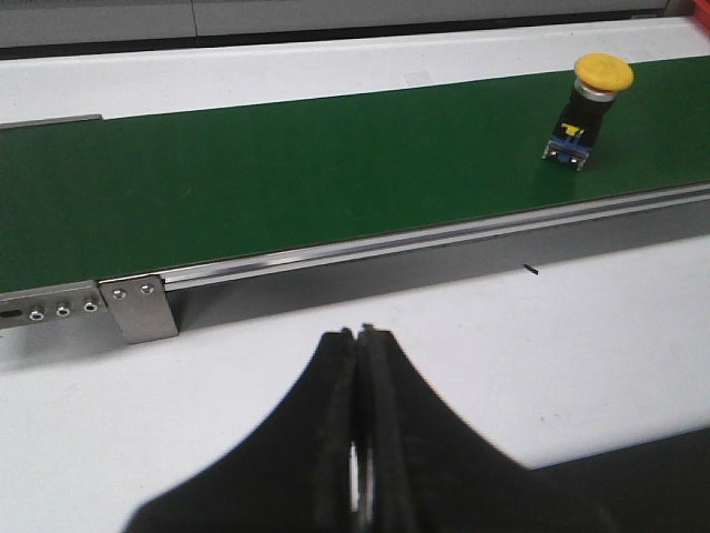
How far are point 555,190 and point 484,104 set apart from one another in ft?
0.344

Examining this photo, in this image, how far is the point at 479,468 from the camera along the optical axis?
0.068 meters

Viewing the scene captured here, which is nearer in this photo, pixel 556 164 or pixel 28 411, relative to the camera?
pixel 28 411

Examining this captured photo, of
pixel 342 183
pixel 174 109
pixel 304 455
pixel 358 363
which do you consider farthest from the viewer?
pixel 174 109

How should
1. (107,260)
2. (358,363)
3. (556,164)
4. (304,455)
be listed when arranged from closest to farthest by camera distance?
(304,455) < (358,363) < (107,260) < (556,164)

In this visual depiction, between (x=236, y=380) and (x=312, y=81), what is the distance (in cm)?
34.1

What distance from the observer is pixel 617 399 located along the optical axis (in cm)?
37.0

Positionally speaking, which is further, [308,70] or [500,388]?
[308,70]

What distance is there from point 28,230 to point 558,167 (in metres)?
0.366

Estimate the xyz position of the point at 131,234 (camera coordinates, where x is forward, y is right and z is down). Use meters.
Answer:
(0.343, -0.141, -0.004)

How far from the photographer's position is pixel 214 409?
34.7cm

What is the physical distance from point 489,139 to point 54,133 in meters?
0.324

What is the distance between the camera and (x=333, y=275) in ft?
1.377

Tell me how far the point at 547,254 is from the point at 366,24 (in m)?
0.358

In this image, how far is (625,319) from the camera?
0.413 m

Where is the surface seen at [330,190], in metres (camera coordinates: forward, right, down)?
(0.379, -0.018, -0.036)

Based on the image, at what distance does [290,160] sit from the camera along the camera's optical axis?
0.396m

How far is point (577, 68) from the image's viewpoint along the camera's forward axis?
36.8 cm

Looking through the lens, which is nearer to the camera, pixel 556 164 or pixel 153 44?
pixel 556 164

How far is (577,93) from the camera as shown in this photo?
1.217ft

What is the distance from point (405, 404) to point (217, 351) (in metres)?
0.309

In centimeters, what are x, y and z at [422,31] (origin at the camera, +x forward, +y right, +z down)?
(66.2, 8.0, -25.4)

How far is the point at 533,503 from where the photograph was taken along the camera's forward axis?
61mm
